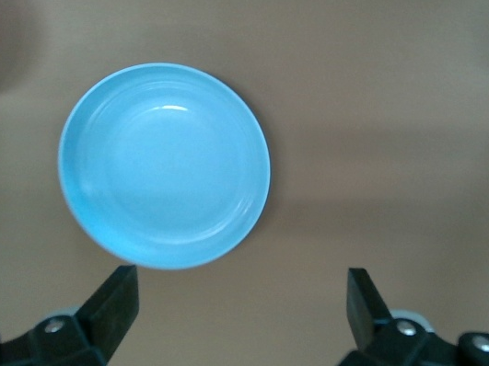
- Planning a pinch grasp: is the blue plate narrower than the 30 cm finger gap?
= Yes.
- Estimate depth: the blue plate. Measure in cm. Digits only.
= 35.5
